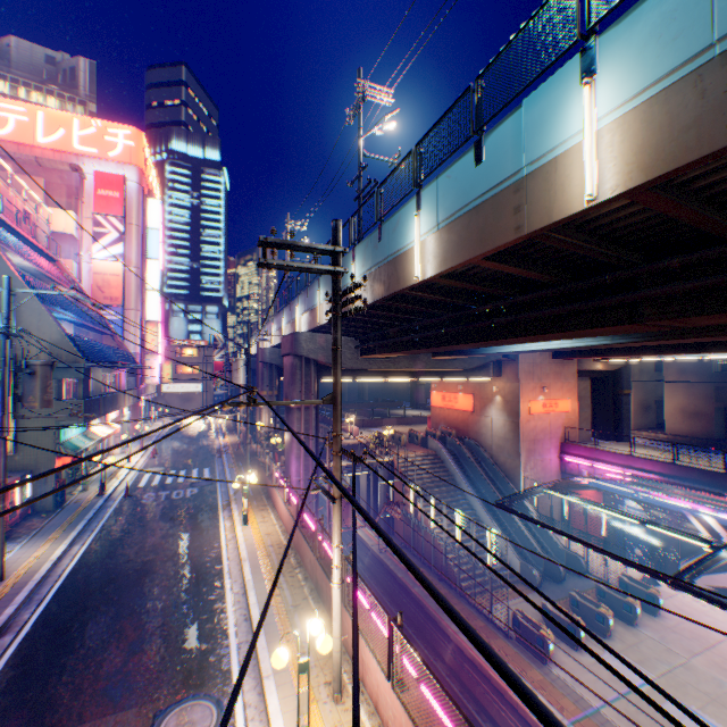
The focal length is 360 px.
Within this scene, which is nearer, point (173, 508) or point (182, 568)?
point (182, 568)

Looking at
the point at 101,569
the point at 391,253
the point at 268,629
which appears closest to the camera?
the point at 268,629

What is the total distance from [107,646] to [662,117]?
1545 cm

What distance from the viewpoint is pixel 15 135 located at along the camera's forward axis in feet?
114

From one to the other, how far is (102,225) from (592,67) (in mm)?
43818

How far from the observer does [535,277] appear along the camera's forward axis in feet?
30.6

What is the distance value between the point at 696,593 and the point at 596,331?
7984 millimetres

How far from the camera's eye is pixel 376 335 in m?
20.3

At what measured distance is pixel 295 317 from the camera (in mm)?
24859

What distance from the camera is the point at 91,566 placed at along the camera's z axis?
13156 millimetres

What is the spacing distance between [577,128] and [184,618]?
48.0 feet

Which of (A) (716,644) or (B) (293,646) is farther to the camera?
(A) (716,644)

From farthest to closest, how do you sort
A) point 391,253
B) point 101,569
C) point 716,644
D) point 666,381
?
point 666,381 > point 716,644 > point 101,569 > point 391,253

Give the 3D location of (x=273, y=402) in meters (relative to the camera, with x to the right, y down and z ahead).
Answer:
(-1.78, 0.77, 7.18)

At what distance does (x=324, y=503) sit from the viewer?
37.6 meters

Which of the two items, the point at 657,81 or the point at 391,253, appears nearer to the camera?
the point at 657,81

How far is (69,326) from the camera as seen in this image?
25.5 m

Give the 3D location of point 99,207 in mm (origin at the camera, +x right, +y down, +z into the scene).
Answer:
(-26451, -15643, 36406)

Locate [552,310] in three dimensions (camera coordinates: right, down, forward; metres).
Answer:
(5.12, -1.43, 9.84)

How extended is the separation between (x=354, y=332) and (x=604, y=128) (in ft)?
57.2

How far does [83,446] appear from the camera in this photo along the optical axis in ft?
65.0

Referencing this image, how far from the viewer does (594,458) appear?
26875mm

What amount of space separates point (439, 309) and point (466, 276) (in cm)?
390
